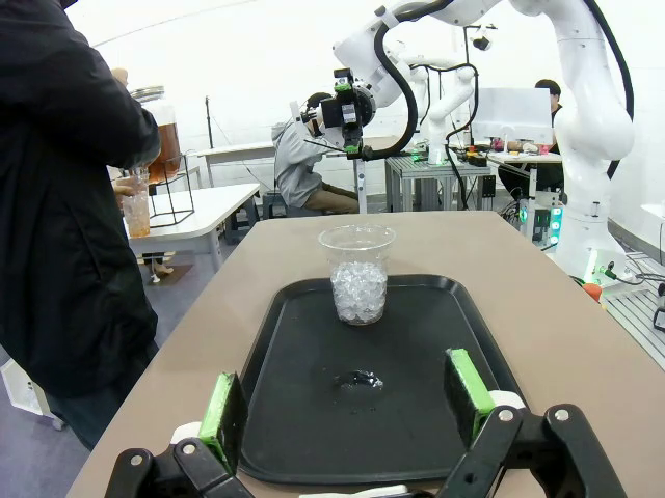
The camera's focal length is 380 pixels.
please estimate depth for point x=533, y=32 3246 mm
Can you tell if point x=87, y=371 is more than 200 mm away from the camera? yes
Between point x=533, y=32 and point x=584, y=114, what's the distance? 3871 mm
